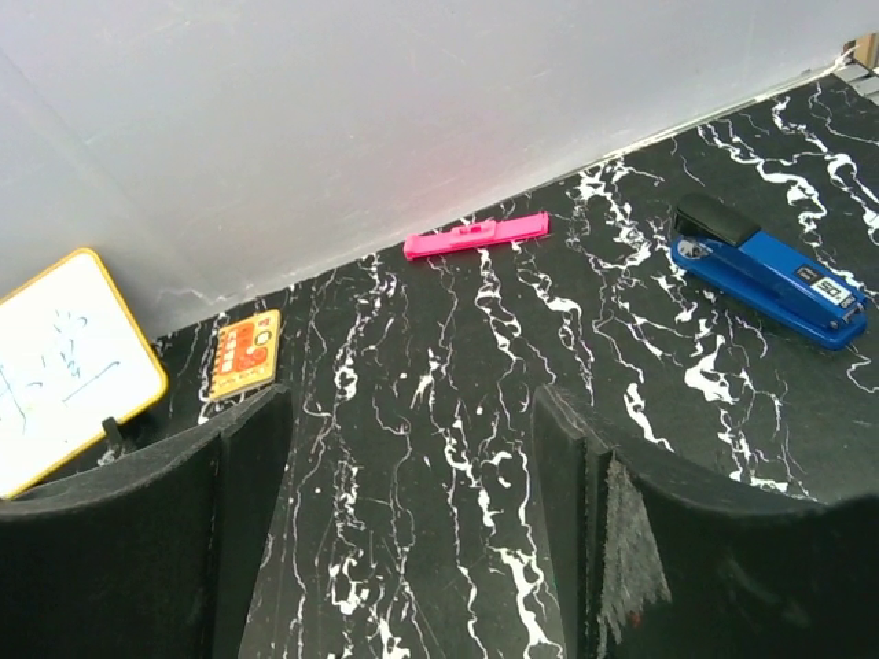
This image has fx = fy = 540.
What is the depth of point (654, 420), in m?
0.384
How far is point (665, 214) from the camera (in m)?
0.497
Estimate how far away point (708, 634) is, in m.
0.067
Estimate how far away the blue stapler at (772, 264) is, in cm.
38.6
